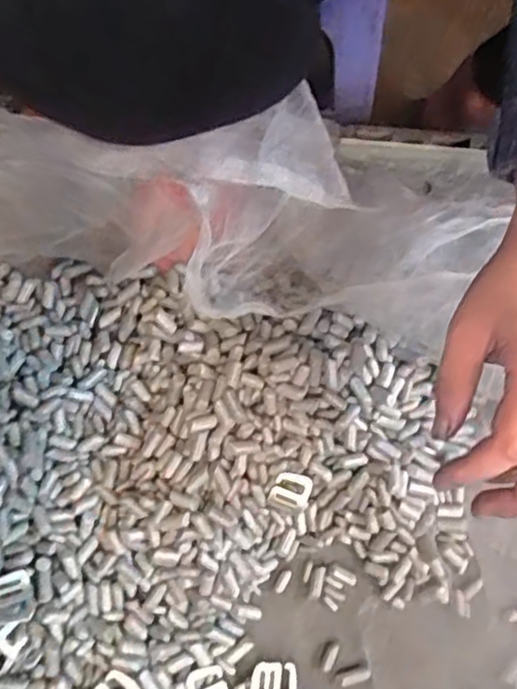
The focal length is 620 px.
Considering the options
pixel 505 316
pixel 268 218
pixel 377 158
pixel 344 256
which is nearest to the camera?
pixel 505 316

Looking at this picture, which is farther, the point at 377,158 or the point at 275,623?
the point at 377,158

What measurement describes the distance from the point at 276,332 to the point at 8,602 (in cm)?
26.3

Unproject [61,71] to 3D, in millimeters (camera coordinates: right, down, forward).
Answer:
(-67, -93, 207)

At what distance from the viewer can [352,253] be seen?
1.425 feet

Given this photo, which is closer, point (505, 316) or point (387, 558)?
point (505, 316)

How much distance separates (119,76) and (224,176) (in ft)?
0.436

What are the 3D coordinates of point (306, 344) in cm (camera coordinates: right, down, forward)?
(3.4, 0.0, 44.0)

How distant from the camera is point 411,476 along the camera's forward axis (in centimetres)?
45.1

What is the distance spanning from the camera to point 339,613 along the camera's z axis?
463 mm

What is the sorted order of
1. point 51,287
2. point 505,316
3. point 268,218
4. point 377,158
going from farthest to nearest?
point 377,158 → point 51,287 → point 268,218 → point 505,316

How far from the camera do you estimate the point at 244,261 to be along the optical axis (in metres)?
0.416

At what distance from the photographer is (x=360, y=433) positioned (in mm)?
452

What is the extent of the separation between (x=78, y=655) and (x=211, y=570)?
0.358 feet

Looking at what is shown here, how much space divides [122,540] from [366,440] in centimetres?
19.0

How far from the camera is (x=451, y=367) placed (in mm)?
317

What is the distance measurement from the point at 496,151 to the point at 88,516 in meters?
0.372

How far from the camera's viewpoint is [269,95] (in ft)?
0.784

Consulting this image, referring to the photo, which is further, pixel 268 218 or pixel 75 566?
pixel 75 566

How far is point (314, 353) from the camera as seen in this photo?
0.434 m

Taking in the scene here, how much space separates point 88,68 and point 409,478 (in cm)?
34.8

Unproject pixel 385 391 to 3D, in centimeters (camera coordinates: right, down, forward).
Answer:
(8.9, 3.3, 44.4)

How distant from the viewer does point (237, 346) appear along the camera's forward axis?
443 mm
